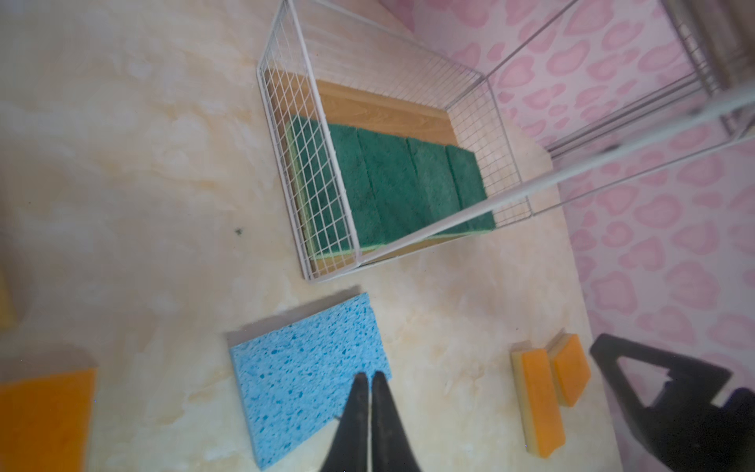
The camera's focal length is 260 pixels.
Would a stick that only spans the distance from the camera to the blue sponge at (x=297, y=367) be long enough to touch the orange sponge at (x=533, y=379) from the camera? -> no
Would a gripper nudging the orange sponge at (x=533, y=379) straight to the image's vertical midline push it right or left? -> left
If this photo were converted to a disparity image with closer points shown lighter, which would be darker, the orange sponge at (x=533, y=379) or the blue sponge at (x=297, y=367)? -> the orange sponge
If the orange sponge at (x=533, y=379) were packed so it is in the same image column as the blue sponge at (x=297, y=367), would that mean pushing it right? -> no
